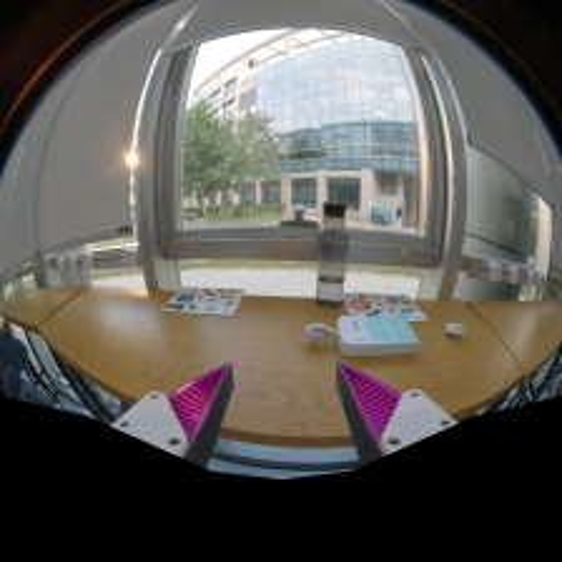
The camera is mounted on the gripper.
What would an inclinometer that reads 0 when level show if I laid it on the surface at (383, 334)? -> Roughly 0°
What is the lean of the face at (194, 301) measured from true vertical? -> Roughly 88°
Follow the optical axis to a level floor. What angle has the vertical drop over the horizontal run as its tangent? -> Roughly 22°
